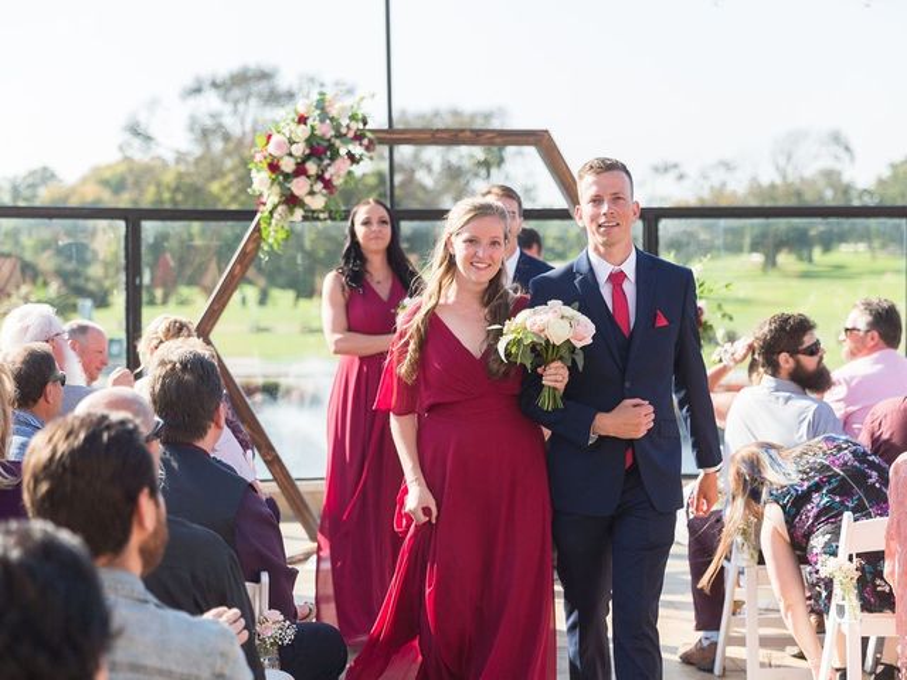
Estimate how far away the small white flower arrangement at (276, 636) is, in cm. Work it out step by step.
Edge pixels: (275, 610), (275, 669)
True span ≈ 15.7 cm
Span in pixels = 669 − 610 = 59 px
Focal length ≈ 1500 px
Distance from the camera = focal length × true span ÷ span in pixels = 1500 × 15.7 ÷ 59 = 399.2 cm
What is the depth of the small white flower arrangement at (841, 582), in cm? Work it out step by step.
Edge pixels: (843, 558), (845, 615)
True span ≈ 19.0 cm
Span in pixels = √((845 − 843)² + (615 − 558)²) = 57 px
Distance from the camera = focal length × true span ÷ span in pixels = 1500 × 19.0 ÷ 57 = 500.0 cm
